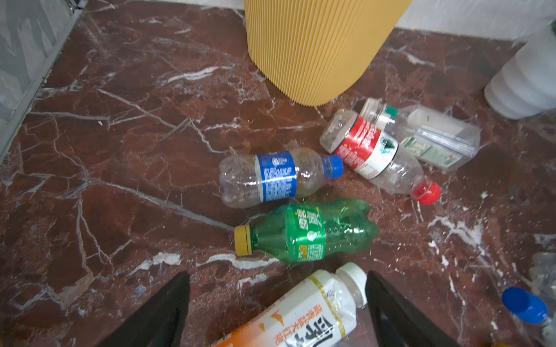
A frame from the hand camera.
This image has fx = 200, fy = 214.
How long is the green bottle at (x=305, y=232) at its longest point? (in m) I'd guess 0.155 m.
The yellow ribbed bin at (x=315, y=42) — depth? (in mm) Its depth is about 239 mm.
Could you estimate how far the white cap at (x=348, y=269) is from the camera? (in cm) The white cap at (x=348, y=269) sits about 21.9 cm away.
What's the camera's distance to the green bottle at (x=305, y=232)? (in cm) Estimated at 20.1 cm.
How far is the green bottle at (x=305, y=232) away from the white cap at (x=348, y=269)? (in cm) Around 7.0 cm.
